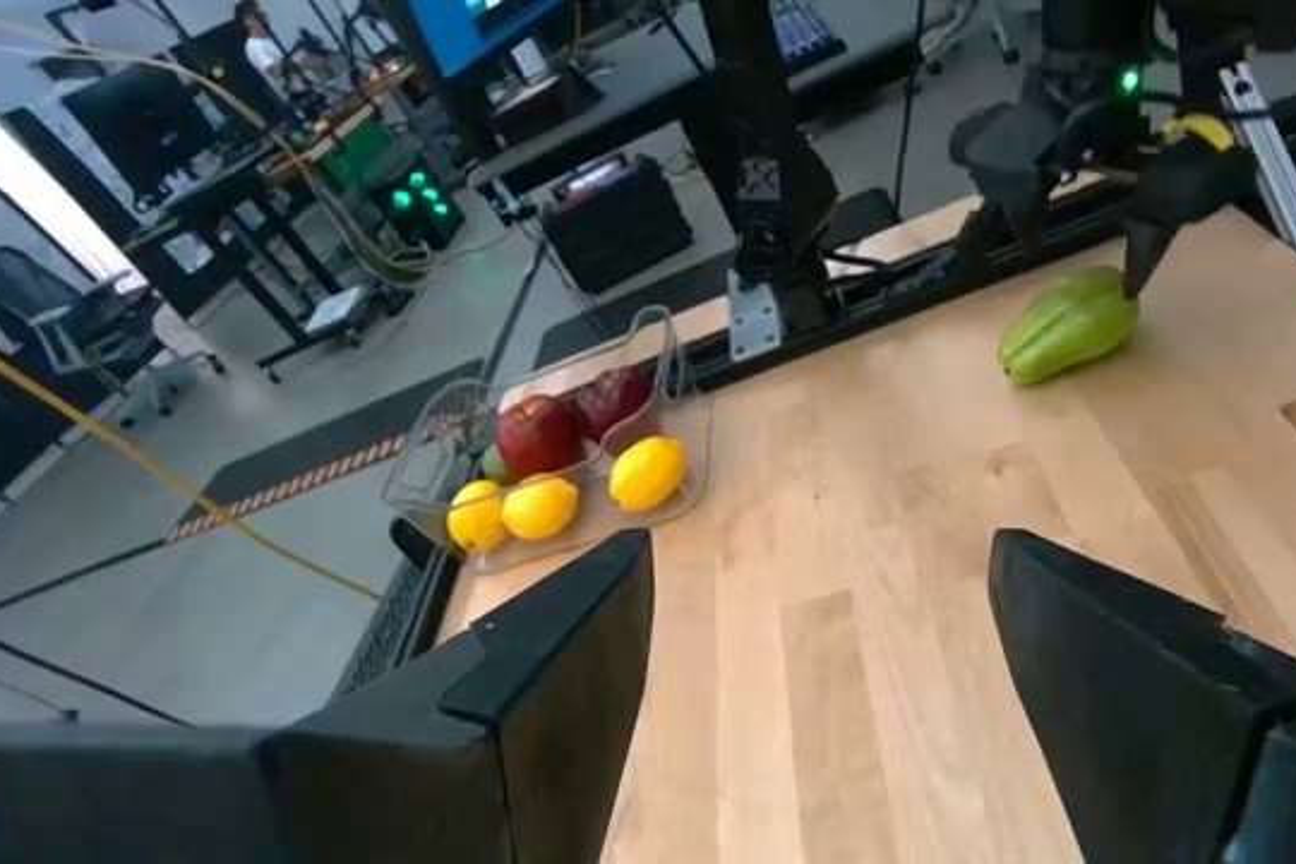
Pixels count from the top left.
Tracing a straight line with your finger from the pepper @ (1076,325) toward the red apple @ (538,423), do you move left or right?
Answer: Left
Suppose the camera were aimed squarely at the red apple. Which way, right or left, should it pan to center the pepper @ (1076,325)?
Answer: Right
